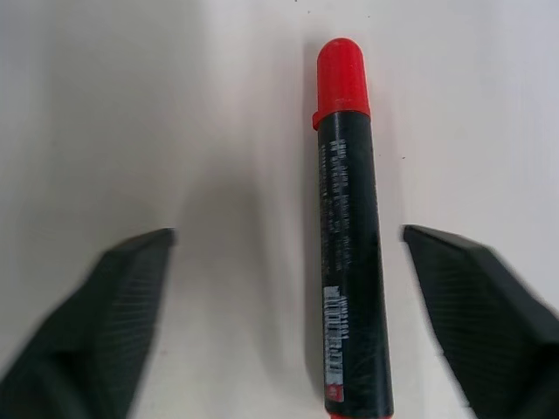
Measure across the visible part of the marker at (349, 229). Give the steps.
True span ~ 1.7 cm
Opposite edges: (321, 231), (378, 227)
Apparent span = sqrt((378 - 321)**2 + (231 - 227)**2) = 57 px
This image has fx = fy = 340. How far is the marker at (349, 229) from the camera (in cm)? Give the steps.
Distance from the camera = focal length * true span / apparent span = 340 * 1.7 / 57 = 10.1 cm
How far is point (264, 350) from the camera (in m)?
0.104
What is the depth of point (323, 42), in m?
0.137
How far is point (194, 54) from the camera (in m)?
0.126
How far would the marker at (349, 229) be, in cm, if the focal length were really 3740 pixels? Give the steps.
Distance from the camera = focal length * true span / apparent span = 3740 * 1.7 / 57 = 111.5 cm
